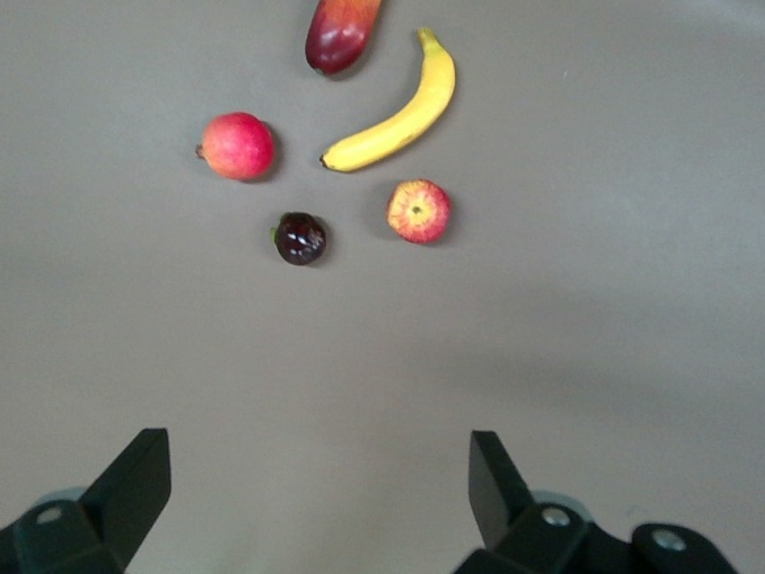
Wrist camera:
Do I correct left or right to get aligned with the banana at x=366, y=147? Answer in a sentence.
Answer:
The lateral correction needed for the banana at x=366, y=147 is to the right.
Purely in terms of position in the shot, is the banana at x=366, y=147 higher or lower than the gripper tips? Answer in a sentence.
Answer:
In the shot, the banana at x=366, y=147 appears higher than the gripper tips.
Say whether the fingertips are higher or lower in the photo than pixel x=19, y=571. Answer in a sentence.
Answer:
In the photo, the fingertips appear higher than pixel x=19, y=571.
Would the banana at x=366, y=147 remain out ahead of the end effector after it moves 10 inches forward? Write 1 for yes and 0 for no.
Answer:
1
